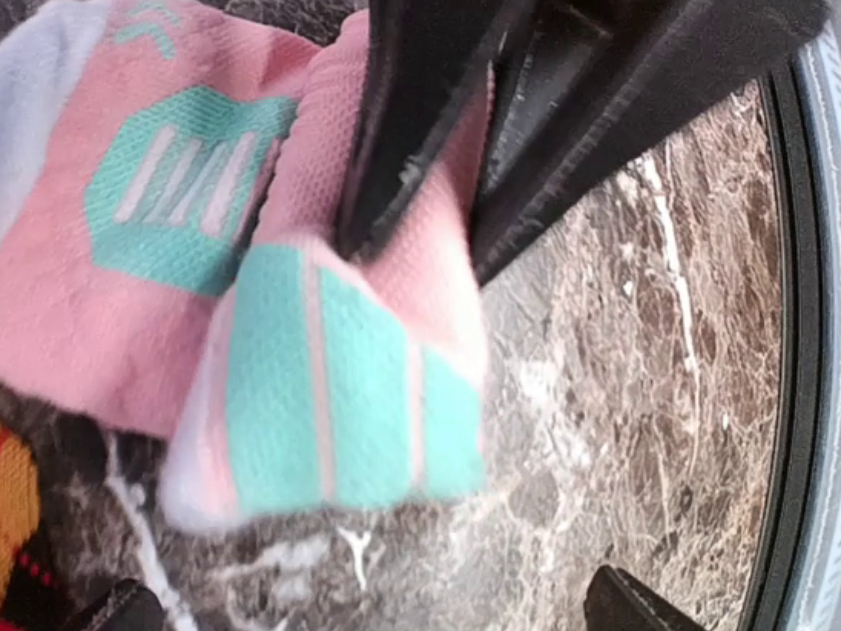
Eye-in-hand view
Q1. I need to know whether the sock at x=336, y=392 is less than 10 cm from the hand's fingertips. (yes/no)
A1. yes

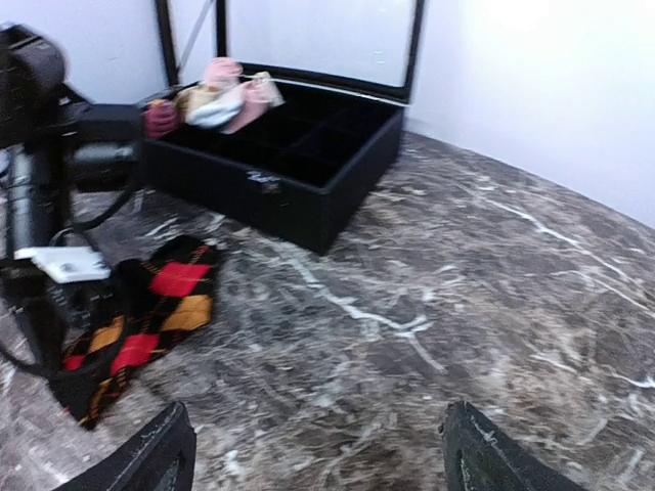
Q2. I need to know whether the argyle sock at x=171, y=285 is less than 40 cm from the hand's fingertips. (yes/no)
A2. yes

